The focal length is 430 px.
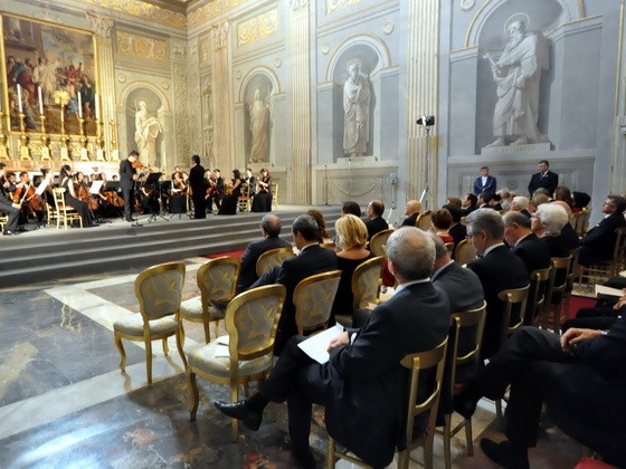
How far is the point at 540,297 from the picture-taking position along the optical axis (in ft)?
10.2

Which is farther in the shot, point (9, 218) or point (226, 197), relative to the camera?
point (226, 197)

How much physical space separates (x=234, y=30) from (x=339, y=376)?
15931mm

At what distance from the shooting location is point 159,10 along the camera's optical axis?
1616 centimetres

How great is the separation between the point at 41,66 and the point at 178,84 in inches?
189

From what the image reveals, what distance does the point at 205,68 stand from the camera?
16588 millimetres

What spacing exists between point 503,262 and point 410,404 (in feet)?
4.03

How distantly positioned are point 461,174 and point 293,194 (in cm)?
559

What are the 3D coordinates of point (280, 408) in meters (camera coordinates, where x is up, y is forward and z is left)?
(-1.10, 2.73, 0.21)

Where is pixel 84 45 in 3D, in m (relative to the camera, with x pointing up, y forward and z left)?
(6.34, 14.35, 7.65)

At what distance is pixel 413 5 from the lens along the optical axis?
10.7 m

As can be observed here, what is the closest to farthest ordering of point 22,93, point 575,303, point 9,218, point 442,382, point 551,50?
point 442,382 → point 575,303 → point 9,218 → point 551,50 → point 22,93

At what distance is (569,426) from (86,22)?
56.4ft

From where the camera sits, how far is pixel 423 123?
10.1 meters

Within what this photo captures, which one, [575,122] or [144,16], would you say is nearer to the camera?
[575,122]

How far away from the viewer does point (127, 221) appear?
936 cm

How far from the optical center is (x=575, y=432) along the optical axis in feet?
5.84

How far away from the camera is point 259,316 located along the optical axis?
2377mm

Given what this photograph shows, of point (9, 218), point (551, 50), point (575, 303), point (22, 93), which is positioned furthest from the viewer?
point (22, 93)

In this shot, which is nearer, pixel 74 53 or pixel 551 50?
pixel 551 50

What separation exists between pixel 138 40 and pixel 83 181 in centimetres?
874

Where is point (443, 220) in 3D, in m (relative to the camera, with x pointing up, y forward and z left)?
(0.13, 3.93, -1.18)

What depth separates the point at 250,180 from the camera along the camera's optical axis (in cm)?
1233
